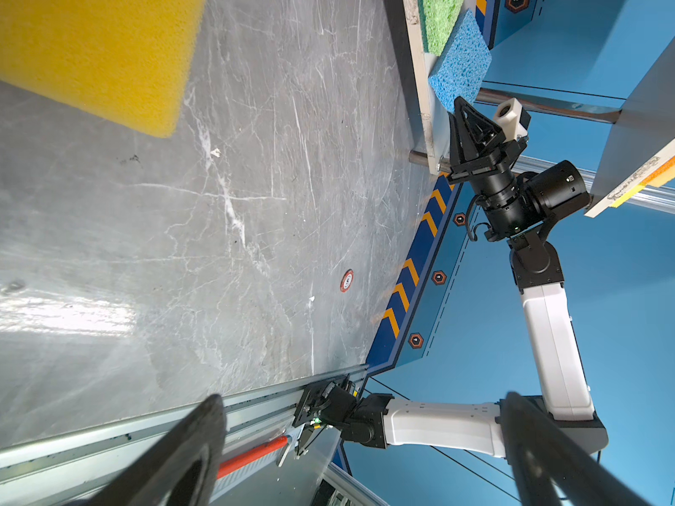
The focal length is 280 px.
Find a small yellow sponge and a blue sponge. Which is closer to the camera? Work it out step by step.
Small yellow sponge: at (103, 55), depth ≈ 12.4 cm
Blue sponge: at (463, 64), depth ≈ 37.9 cm
Depths: 12.4 < 37.9
Closer to the camera: small yellow sponge
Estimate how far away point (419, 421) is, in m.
0.47
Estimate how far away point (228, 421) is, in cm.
33.4
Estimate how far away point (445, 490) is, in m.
0.75
